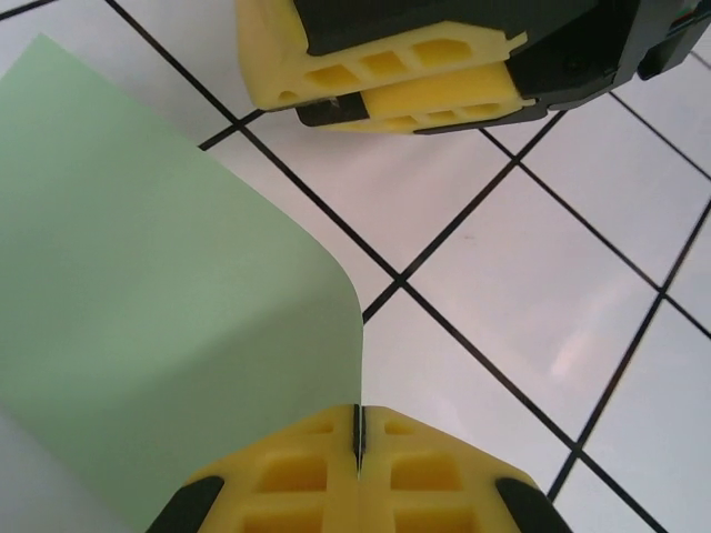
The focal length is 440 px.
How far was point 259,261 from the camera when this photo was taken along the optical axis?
0.174m

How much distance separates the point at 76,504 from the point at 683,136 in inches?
14.25

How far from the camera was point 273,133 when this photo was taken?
0.655 feet

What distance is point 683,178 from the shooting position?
26.0cm

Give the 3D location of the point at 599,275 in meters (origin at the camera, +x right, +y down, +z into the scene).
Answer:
(0.122, 0.003, 0.216)

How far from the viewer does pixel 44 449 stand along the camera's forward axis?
0.136 metres

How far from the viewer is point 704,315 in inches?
8.79

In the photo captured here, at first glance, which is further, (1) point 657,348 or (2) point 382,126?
(1) point 657,348

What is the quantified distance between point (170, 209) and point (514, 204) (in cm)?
16.0

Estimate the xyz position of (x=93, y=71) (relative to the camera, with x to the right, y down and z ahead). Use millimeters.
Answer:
(-112, -86, 188)

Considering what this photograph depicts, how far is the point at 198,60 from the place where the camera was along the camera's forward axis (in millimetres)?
204

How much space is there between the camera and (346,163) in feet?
0.667

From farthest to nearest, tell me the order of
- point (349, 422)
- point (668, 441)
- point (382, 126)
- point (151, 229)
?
point (668, 441)
point (151, 229)
point (382, 126)
point (349, 422)

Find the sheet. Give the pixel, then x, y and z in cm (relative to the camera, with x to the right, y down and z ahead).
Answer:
(166, 278), at (-7.0, 0.3, 16.4)

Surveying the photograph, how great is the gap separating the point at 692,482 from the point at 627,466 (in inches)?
1.27

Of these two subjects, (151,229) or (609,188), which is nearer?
(151,229)

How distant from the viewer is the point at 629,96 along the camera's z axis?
27.6 cm

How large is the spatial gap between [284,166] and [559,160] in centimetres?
15.0
